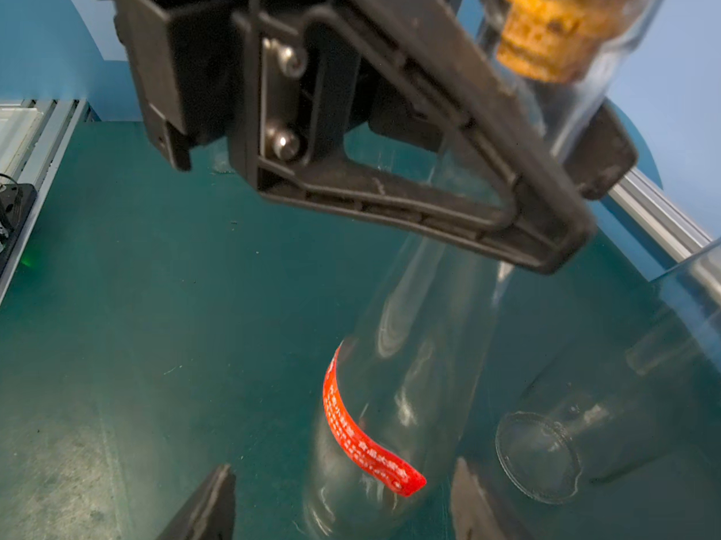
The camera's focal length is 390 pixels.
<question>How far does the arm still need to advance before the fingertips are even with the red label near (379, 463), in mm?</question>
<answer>Approx. 60 millimetres.</answer>
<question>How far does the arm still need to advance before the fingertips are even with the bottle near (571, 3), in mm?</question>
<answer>Approx. 16 millimetres.</answer>
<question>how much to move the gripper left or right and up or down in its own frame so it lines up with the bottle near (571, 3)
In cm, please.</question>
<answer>Go 4.0 centimetres right and 9.6 centimetres up.</answer>
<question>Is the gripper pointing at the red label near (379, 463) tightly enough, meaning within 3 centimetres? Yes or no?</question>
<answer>no</answer>
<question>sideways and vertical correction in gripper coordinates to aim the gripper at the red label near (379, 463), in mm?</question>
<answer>Go 19 millimetres right and 66 millimetres down.</answer>
